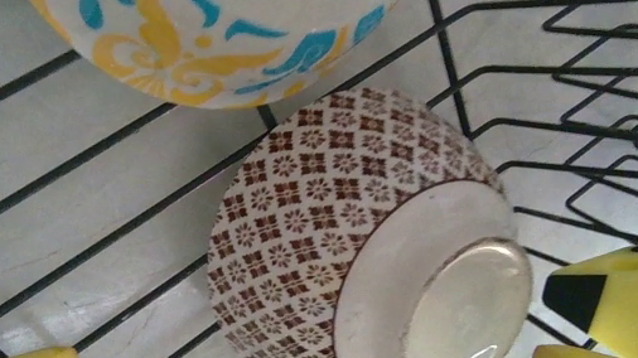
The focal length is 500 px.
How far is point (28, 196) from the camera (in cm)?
15.6
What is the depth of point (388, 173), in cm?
14.1
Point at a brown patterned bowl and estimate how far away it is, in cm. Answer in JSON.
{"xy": [371, 279], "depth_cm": 13.3}
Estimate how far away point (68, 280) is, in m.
0.172
